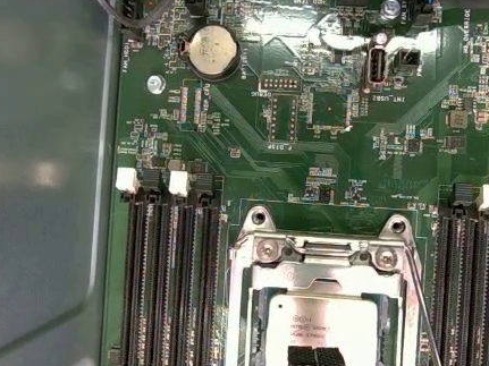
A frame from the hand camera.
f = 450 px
Prompt: From this photo, how wide is the coin battery at pixel (215, 50)? Use a full sentence.
Response: The real-world width of the coin battery at pixel (215, 50) is close to 2.1 cm.

Prompt: How far into the scene is the cpu cover at pixel (320, 257), counting from the camera? Use a full sentence.
Response: The z-distance from the camera to the cpu cover at pixel (320, 257) is 17.5 cm.

Prompt: How far away from the viewer does the coin battery at pixel (215, 50) sit? Use a full sentence.
Response: The picture puts the coin battery at pixel (215, 50) at a depth of 17.9 cm.

